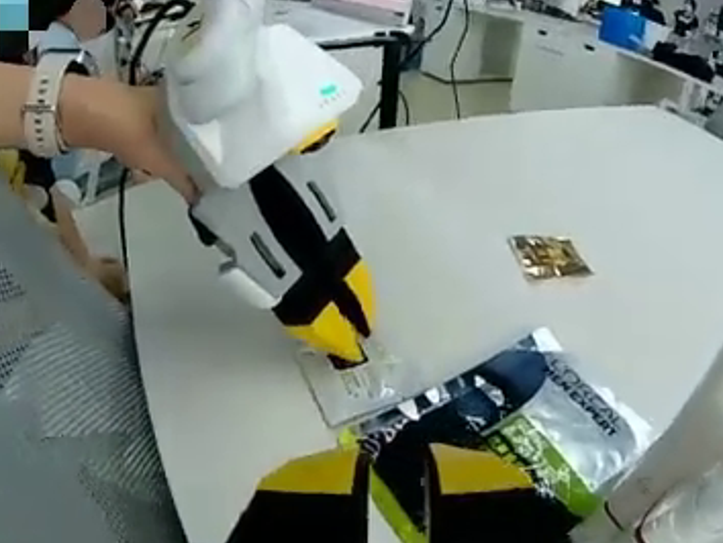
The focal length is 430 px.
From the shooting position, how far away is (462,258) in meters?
0.349

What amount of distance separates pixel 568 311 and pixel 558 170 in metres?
0.271

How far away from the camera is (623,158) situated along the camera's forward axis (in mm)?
549

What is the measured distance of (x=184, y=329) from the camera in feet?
0.927

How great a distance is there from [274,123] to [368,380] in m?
0.160

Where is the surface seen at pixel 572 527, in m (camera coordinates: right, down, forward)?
(0.102, 0.130, 0.169)

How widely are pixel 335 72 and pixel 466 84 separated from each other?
366.7cm

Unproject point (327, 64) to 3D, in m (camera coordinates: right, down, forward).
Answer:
(-0.015, -0.085, 0.164)

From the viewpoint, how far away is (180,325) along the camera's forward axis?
28.5 cm

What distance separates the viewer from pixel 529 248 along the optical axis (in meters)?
0.360

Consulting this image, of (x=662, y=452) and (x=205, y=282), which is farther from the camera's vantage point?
(x=205, y=282)

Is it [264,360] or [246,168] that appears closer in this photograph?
[246,168]

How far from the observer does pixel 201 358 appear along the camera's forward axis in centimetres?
26.4

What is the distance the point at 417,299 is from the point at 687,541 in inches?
9.56

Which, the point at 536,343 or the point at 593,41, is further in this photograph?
the point at 593,41

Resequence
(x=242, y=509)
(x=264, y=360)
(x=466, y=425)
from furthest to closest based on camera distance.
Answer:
(x=264, y=360) → (x=466, y=425) → (x=242, y=509)

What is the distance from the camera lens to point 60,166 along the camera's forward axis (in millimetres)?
1070

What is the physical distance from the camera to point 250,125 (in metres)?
0.155

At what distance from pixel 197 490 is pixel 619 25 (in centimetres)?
290.0

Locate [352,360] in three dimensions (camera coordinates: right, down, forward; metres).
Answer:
(-0.006, 0.053, 0.256)

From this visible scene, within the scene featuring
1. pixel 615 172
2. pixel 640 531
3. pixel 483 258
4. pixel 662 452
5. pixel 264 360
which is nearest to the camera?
pixel 640 531

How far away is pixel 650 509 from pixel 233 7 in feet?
0.740

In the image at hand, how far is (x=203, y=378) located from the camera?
0.251 m
